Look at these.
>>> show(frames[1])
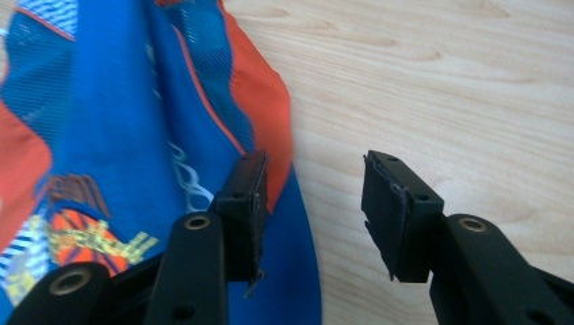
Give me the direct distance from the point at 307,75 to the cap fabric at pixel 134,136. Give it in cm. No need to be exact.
14

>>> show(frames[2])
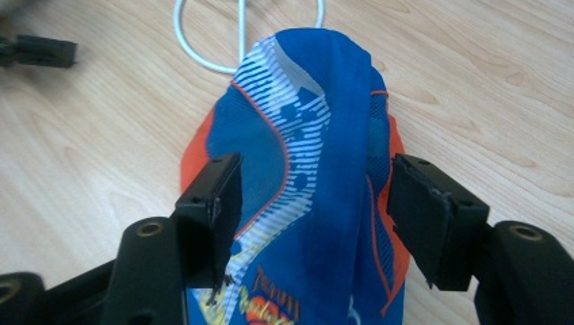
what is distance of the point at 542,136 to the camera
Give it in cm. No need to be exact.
23

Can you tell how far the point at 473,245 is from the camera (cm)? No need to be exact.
7

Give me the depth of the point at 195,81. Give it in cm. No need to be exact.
26

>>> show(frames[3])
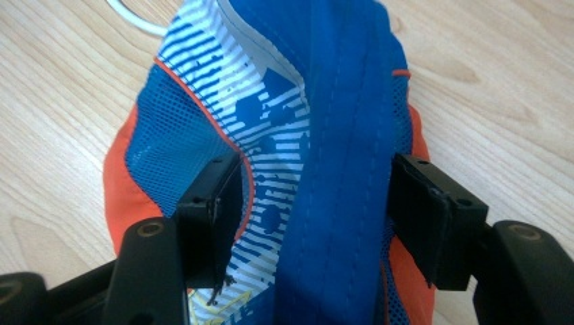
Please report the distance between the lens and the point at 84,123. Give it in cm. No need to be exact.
17

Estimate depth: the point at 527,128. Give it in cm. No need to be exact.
16

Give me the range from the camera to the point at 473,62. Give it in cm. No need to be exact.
17

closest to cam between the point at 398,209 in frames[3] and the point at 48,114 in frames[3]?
point at 398,209 in frames[3]

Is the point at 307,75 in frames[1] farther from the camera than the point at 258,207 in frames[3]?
yep

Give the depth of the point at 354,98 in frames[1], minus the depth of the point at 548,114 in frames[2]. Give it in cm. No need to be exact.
-4

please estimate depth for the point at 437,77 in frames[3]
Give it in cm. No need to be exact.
16

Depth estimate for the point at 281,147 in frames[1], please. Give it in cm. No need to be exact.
15

